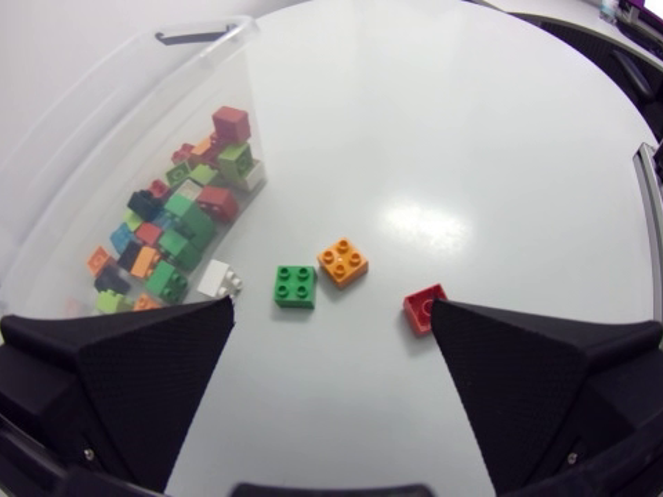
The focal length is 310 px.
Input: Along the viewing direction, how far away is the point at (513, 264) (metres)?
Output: 0.261 metres
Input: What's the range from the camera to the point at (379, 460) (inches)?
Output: 7.8 inches
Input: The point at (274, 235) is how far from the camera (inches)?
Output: 12.0 inches
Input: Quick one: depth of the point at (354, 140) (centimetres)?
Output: 35.6 centimetres
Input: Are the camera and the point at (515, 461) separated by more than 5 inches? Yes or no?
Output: No
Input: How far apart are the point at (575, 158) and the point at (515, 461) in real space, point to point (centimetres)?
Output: 42.0 centimetres
